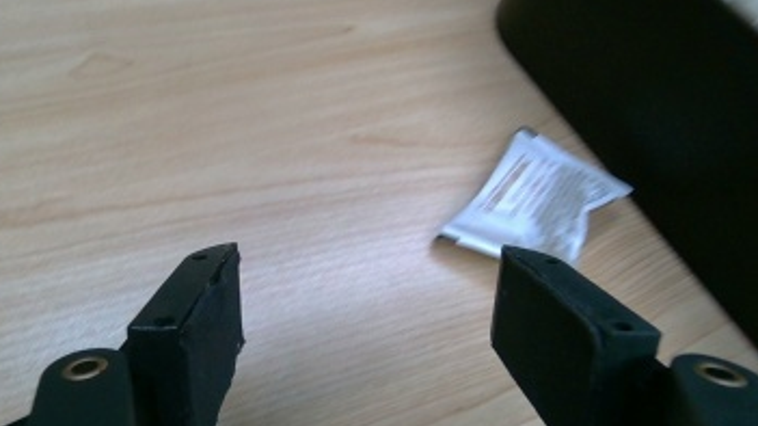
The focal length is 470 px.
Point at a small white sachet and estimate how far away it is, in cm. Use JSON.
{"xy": [538, 195], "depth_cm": 15.8}
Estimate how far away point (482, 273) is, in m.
0.151
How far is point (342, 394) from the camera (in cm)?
12.8
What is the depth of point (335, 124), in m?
0.171
